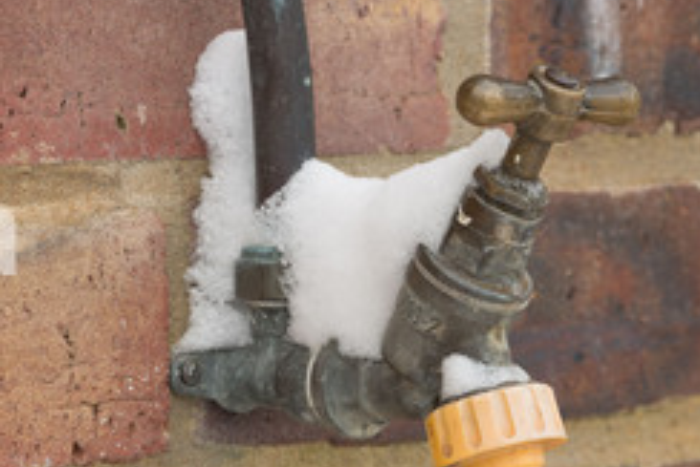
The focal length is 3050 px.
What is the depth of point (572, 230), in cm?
126.4
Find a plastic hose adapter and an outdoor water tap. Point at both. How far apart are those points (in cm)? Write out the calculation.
Plastic hose adapter: pixel (503, 459), depth ≈ 106.2 cm
Outdoor water tap: pixel (431, 310), depth ≈ 107.9 cm
Offset across the image ≈ 5.9 cm
Depth offset = 107.9 − 106.2 = 1.7 cm
Straight-line distance = √(offset across the image² + depth offset²) = √(5.9² + 1.7²) = 6.1 cm
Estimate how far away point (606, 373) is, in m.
1.289
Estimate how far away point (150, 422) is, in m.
1.171
